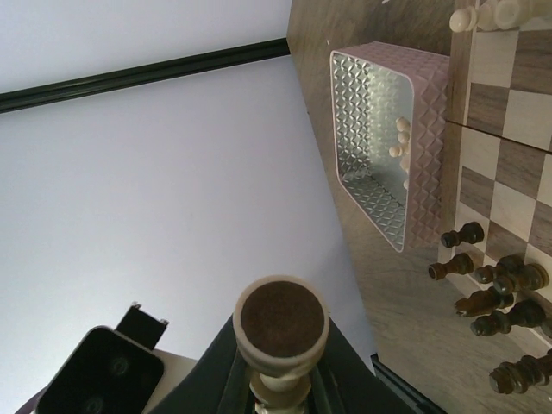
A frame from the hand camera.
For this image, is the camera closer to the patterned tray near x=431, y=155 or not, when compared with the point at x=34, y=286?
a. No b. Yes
b
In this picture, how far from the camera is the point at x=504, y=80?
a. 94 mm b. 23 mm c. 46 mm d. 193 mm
d
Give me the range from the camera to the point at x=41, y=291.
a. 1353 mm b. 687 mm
b
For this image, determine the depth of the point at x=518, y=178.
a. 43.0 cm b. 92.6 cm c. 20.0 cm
c
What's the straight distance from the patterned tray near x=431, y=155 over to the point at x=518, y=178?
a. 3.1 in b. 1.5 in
a
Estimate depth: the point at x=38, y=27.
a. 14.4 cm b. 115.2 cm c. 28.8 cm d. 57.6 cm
d
